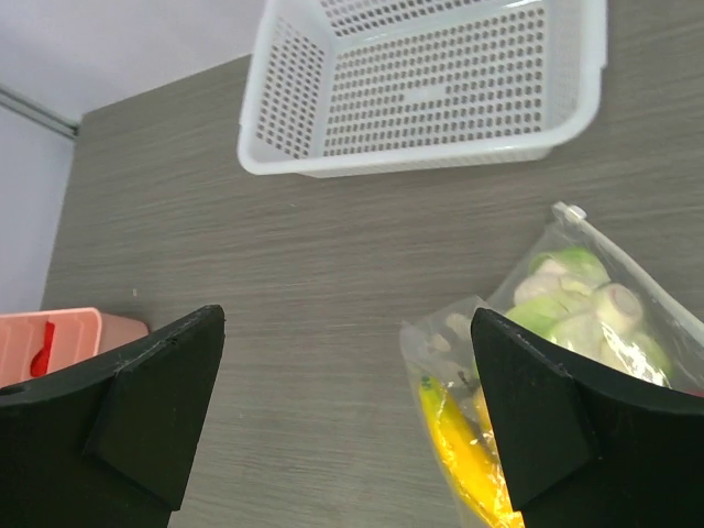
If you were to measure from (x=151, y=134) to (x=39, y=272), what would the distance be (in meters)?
0.358

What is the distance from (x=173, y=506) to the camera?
0.109 m

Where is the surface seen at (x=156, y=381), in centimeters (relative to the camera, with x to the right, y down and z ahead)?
(-4.5, 2.7, 9.8)

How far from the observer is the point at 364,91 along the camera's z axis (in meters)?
0.537

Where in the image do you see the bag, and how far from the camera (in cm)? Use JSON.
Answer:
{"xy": [594, 314], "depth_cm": 29.7}

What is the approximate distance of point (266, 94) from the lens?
49.3 centimetres

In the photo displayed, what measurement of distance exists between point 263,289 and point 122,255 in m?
0.292

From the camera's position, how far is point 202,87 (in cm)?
69.0

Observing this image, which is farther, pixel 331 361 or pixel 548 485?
pixel 331 361

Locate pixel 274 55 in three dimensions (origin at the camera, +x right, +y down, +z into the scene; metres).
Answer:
(-0.093, -0.243, 0.502)

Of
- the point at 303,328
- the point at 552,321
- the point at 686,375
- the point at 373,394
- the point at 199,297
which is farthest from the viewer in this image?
the point at 199,297

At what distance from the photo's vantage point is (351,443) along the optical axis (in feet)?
1.459

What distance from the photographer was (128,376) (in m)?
0.086

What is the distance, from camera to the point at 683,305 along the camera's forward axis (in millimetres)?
350

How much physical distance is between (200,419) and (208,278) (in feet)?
1.590

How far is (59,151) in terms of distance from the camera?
2.810 feet

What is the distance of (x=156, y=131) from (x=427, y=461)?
2.137 feet

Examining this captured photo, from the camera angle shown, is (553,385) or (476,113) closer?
(553,385)
